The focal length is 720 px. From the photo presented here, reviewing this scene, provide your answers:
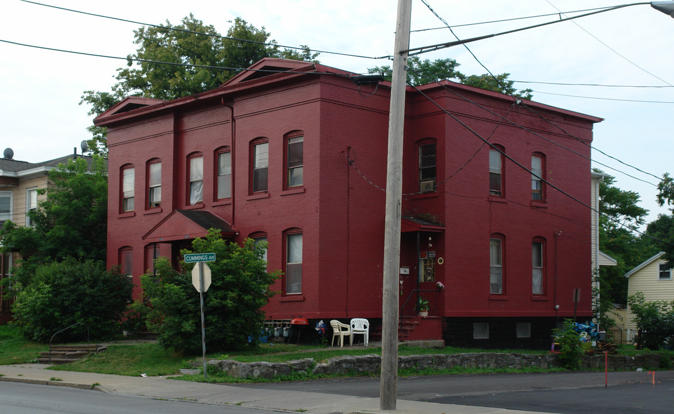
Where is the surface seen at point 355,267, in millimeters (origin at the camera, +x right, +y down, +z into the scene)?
(583, 1935, 23141)

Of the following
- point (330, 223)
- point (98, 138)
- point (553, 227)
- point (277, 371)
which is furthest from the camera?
point (98, 138)

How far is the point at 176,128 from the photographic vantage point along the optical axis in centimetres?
2772

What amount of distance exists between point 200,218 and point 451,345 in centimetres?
966

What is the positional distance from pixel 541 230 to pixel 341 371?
11.9 m

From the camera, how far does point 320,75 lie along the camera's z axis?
74.2ft

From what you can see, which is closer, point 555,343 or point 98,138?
point 555,343

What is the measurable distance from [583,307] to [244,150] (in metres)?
14.5

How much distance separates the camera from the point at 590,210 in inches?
1166

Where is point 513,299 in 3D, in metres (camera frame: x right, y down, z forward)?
(6.27, 3.27, 25.50)

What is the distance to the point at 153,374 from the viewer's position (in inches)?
711

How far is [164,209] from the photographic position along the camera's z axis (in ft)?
91.5

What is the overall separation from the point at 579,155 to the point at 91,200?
68.9 ft

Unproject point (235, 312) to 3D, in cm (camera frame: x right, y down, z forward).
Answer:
(-279, 290, 1973)

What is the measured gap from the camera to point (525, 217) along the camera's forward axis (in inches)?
1030

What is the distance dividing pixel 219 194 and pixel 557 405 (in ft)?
52.2

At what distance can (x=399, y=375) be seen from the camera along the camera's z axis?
18.6 m

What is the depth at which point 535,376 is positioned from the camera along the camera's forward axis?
19953mm

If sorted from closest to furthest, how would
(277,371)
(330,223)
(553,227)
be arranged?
1. (277,371)
2. (330,223)
3. (553,227)

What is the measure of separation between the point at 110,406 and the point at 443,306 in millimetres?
13202

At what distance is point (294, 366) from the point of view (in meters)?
17.3

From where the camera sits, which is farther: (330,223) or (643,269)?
(643,269)
